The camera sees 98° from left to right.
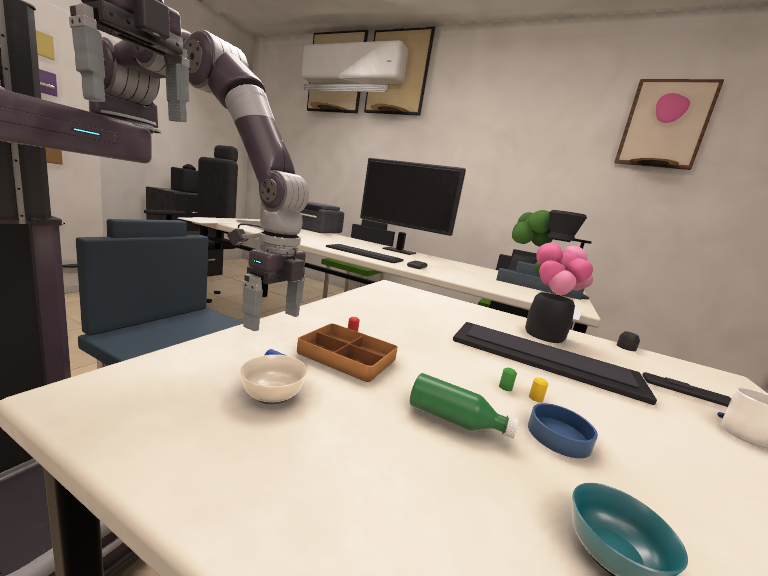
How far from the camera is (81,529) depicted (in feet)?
1.70

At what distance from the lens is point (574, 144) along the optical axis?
9.142ft

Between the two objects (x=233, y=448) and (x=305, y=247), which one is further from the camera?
(x=305, y=247)

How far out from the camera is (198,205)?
3069 mm

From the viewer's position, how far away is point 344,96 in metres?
3.56

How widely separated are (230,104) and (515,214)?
2924 millimetres

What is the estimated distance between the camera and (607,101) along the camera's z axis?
2.65 metres

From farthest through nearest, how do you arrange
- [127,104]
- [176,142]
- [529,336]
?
[176,142] → [529,336] → [127,104]

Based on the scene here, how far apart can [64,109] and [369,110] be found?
3268mm

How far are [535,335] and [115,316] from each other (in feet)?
4.70

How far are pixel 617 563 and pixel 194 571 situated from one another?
15.61 inches

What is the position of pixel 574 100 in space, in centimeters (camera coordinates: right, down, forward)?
(155.3, -152.9, 274.0)

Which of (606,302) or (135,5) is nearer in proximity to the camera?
(135,5)

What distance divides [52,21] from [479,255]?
355.6 cm

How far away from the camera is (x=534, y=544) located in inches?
14.55

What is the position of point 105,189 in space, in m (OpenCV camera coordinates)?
(-2.543, -0.899, 3.068)

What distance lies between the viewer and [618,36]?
2.56 meters

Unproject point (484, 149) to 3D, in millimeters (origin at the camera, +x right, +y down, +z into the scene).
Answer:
(925, -1275, 3093)

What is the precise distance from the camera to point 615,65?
2.59 m

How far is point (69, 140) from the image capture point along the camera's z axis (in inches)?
24.39

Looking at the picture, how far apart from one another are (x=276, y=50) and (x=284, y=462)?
4.71 meters

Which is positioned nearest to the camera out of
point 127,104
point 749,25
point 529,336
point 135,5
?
point 135,5

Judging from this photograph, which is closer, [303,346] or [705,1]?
[303,346]
